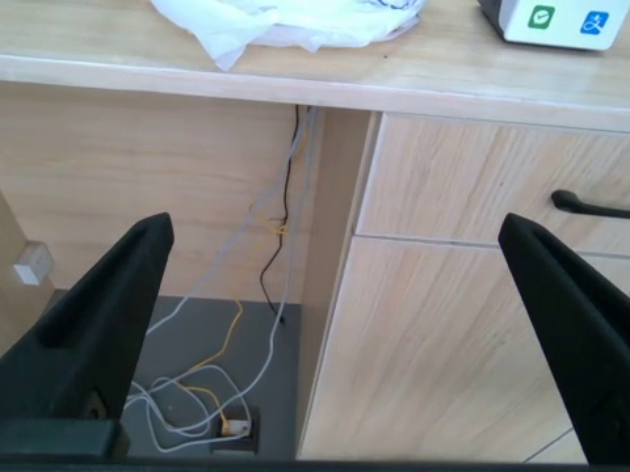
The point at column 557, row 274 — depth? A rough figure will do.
roughly 105 mm
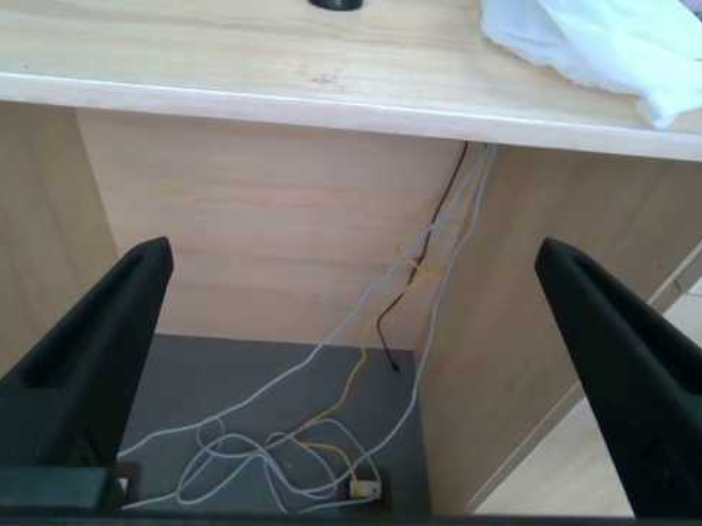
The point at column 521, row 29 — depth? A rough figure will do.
roughly 390 mm
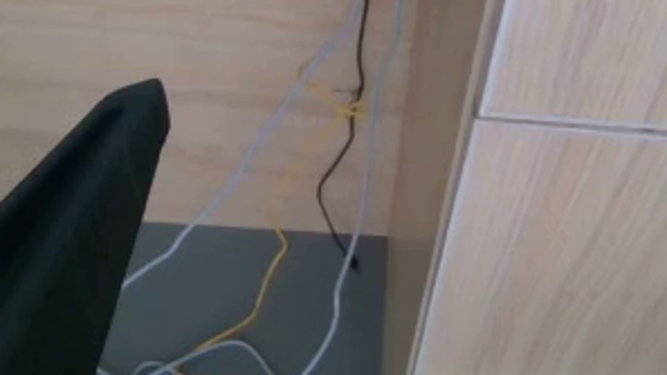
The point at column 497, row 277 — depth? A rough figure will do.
roughly 544 mm
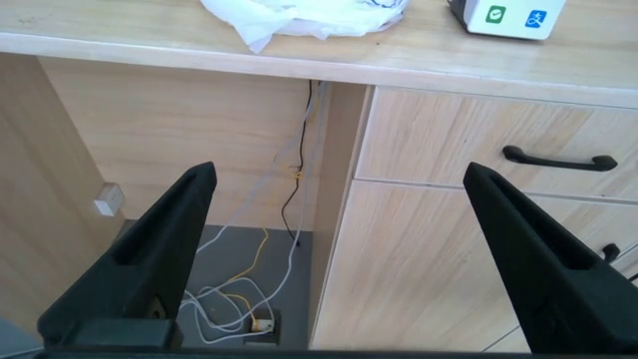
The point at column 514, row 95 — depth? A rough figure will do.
roughly 337 mm
